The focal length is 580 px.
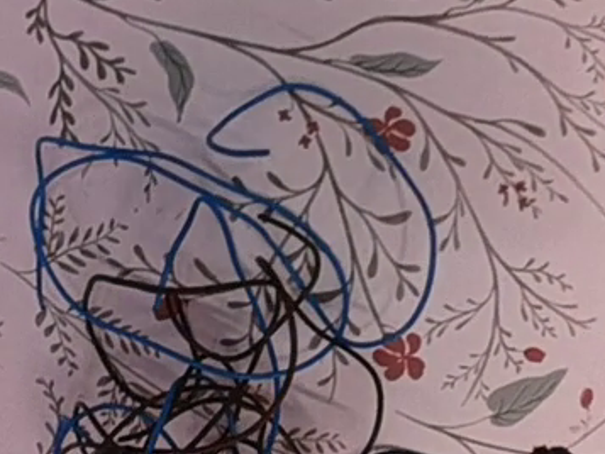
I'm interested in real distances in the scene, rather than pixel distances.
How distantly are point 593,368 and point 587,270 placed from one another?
0.04 meters

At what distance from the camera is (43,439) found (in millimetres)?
195

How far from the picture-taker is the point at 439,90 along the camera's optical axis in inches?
7.24

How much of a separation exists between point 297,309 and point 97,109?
9.5cm

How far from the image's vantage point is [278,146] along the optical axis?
186mm

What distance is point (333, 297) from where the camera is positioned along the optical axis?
0.624 ft

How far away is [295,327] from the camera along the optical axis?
0.19 meters

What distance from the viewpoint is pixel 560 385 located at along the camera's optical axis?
7.64 inches

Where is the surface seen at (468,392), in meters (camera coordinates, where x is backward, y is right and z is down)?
(-0.194, 0.058, 0.059)

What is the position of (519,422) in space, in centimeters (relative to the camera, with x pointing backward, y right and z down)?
(-19.5, 7.9, 7.3)

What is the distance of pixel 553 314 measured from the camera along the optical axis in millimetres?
191

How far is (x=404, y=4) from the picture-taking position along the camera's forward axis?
7.13 inches

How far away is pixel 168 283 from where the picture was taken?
190 millimetres

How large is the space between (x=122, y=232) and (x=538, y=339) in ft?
0.49

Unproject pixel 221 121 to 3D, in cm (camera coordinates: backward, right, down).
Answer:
(-18.5, -2.7, -3.4)

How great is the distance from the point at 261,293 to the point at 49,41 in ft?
0.38

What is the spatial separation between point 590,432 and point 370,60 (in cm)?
16.3

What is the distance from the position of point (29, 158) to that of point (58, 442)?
0.345 ft
